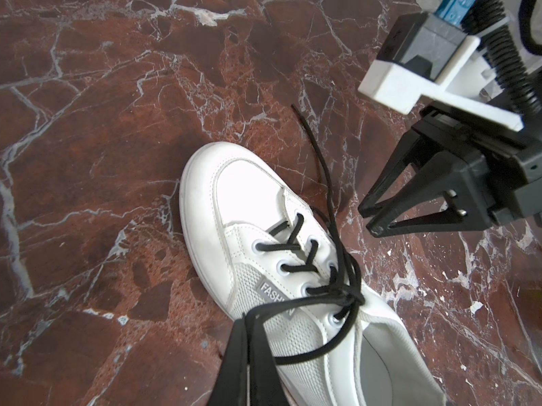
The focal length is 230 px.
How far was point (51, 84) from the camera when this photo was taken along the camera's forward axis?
15.9 cm

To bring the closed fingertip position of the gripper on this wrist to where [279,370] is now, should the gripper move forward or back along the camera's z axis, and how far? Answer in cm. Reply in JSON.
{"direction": "forward", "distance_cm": 4.3}

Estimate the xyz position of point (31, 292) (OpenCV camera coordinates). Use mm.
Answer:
(-149, 52, 128)

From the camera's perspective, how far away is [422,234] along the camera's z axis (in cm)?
30.3

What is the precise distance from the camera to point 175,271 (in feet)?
0.551

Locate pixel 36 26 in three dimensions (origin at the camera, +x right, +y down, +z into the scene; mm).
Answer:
(-188, -132, 164)

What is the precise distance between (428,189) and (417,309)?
15.6cm

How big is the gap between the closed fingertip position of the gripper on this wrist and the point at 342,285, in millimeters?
66

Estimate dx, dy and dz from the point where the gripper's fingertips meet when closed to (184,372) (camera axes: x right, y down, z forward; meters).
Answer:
(-0.051, 0.061, 0.062)

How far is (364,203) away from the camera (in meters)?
0.230

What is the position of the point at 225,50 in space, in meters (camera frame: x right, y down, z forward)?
(-0.050, -0.153, 0.240)

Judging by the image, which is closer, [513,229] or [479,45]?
[479,45]

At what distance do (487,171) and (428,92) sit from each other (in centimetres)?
6.5

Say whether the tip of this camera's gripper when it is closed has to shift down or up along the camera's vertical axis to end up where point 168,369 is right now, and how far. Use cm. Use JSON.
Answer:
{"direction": "down", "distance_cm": 5.7}

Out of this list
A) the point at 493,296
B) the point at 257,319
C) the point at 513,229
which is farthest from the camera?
the point at 513,229

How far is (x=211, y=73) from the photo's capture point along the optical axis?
22.5cm

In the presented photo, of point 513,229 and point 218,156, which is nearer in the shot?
point 218,156

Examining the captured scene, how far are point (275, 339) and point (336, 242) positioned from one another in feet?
0.237

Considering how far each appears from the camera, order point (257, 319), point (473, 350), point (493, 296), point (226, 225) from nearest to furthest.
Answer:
1. point (257, 319)
2. point (226, 225)
3. point (473, 350)
4. point (493, 296)

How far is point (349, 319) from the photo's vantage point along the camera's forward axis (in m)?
0.131

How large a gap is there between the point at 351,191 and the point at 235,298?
0.595 feet

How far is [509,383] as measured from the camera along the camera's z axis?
11.88 inches

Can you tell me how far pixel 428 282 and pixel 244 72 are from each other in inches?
12.06

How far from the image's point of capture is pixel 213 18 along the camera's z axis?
0.800 feet

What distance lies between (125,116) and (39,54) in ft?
0.245

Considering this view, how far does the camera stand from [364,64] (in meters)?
0.343

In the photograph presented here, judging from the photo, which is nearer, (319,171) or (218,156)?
(218,156)
